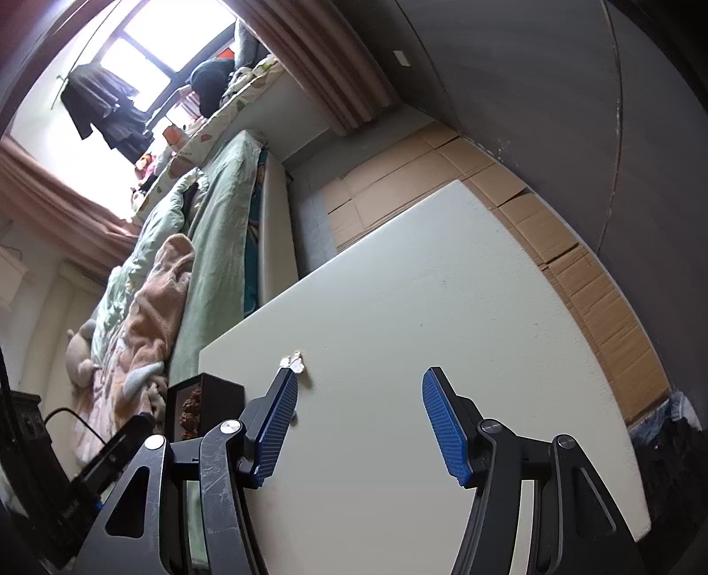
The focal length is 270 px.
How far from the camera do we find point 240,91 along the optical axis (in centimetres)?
108.2

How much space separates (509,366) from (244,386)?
0.908ft

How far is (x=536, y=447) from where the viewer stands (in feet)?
0.21

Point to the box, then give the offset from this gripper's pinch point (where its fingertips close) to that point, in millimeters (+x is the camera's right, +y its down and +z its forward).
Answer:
(207, 398), offset (-157, 60, 111)

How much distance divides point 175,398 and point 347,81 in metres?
1.51

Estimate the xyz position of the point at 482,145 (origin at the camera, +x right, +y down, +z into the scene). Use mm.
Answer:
(460, -591, 808)

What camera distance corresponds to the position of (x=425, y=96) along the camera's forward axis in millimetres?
940

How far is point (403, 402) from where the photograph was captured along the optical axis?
19.3 cm

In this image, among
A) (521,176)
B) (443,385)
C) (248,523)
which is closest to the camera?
(248,523)

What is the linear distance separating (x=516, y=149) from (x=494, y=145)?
0.14 m

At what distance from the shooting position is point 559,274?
0.54 m

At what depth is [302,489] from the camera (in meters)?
0.20

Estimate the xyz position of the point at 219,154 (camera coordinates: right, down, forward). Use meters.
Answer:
(-0.745, -0.812, 1.168)

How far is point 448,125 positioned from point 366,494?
1.30 meters

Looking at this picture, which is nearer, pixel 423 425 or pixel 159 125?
pixel 423 425

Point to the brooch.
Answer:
(295, 362)

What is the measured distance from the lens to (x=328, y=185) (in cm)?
125.3

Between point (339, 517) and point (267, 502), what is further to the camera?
point (267, 502)

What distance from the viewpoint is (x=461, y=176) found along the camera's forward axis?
2.724 feet
